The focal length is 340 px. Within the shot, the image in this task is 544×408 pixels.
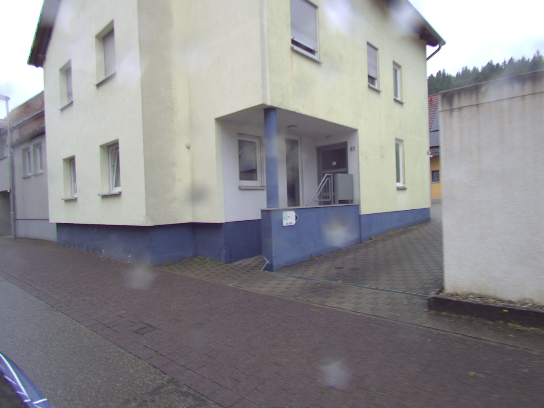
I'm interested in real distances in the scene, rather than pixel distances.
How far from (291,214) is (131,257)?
13.2 feet

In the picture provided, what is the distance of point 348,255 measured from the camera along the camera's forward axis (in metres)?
8.13

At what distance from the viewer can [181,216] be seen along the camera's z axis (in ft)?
26.1

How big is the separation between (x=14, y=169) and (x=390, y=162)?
17.2m

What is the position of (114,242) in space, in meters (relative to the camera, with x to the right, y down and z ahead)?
(-4.02, 0.95, 8.79)

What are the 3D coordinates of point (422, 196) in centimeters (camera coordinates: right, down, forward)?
(556, -29, 1241)

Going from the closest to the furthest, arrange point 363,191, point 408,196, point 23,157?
point 363,191 < point 408,196 < point 23,157

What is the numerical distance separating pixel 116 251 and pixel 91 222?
1419 mm

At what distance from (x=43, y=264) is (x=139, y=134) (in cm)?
467

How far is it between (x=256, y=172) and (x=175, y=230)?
2404mm

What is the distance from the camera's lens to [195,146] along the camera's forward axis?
7.96 metres

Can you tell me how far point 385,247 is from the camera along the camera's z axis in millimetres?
8495

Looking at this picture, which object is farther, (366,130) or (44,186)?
(44,186)

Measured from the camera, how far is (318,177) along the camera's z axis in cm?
1015

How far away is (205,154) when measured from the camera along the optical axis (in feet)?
25.2

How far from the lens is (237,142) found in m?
7.92

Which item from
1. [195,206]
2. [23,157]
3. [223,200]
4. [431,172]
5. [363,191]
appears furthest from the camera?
[23,157]

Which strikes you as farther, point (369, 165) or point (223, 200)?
point (369, 165)

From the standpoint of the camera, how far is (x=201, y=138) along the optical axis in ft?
25.3

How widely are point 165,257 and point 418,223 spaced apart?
881 centimetres

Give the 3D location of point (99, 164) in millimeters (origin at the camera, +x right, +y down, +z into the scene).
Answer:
(-4467, -1001, 8936)

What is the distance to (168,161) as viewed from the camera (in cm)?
771
